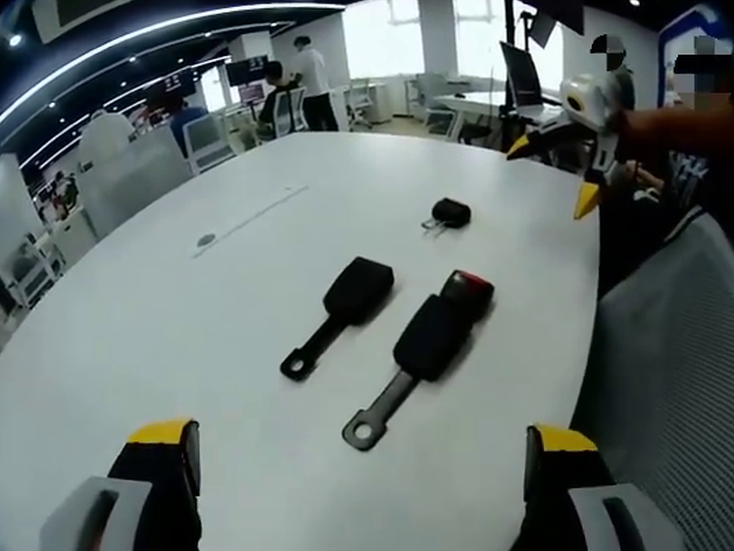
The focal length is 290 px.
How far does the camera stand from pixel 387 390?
231 mm

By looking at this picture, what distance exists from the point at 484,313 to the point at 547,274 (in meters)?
0.119

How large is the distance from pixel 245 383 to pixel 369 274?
0.169 meters

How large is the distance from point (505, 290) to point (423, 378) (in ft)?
0.492

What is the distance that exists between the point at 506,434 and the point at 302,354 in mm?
196

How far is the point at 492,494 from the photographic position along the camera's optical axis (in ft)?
0.507

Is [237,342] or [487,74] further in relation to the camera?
[487,74]

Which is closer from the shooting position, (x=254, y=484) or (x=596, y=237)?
(x=254, y=484)

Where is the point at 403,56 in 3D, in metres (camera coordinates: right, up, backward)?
(0.595, 3.472, -3.623)

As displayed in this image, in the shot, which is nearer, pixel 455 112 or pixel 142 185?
pixel 142 185

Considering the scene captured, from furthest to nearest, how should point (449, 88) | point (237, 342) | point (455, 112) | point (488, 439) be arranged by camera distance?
point (449, 88), point (455, 112), point (237, 342), point (488, 439)

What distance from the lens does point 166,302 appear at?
34.4cm

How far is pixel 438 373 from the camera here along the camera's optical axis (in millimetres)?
234

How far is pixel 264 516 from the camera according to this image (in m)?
0.155

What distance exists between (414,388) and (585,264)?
303 mm

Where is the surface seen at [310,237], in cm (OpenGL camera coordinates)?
(-8.3, 5.7, -42.2)

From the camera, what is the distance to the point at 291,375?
0.248 metres

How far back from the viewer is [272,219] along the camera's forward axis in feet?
1.570

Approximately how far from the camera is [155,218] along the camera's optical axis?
600 millimetres

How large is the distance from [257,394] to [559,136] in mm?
474

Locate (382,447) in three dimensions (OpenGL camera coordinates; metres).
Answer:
(0.012, -0.133, -0.197)

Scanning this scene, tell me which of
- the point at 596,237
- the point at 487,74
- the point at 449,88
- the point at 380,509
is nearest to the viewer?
the point at 380,509

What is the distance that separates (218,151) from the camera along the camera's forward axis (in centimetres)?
184.6
